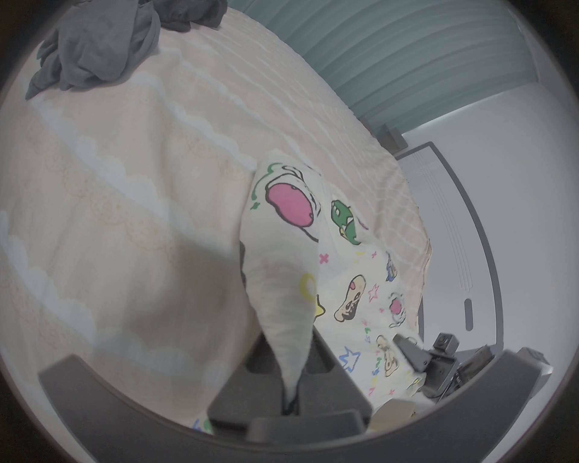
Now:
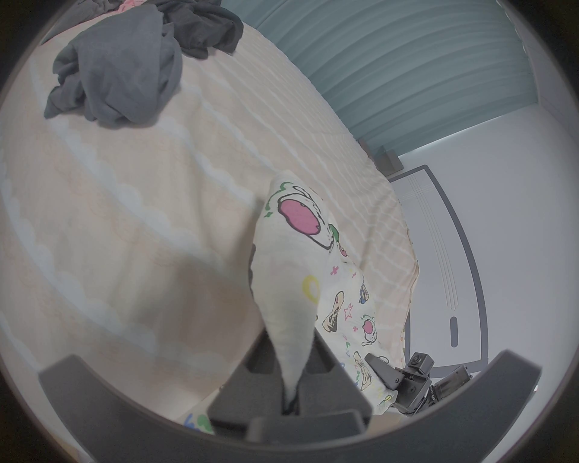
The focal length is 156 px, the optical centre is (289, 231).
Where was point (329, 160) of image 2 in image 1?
[330, 127]
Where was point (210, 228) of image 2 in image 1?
[175, 177]
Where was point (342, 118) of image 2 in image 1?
[341, 97]
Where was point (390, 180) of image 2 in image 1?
[395, 157]
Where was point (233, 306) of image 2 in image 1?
[205, 284]
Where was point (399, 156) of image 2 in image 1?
[402, 134]
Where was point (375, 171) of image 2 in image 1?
[379, 147]
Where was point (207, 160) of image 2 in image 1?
[180, 107]
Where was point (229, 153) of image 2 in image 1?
[209, 103]
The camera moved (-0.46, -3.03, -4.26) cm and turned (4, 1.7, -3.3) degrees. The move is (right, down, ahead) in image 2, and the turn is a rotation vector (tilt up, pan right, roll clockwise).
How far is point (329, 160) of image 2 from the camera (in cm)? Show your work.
Same point in image 1: (330, 127)
Lens distortion: too large to triangulate
Depth by eye ≈ 39.6 cm
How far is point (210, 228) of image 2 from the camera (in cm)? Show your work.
Same point in image 1: (175, 177)
Lens distortion: too large to triangulate
Depth by eye ≈ 12.5 cm
